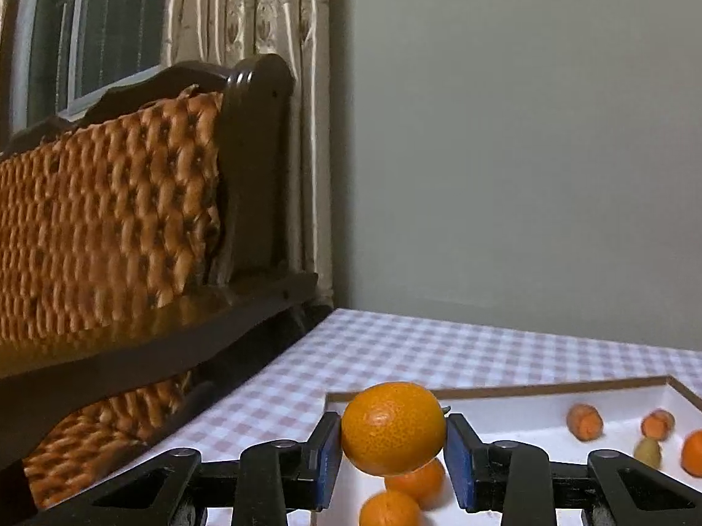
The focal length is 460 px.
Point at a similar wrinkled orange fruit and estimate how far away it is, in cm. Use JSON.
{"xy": [392, 428], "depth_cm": 13.6}
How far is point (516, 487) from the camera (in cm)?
8.4
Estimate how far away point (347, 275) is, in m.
0.77
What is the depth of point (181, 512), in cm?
7.3
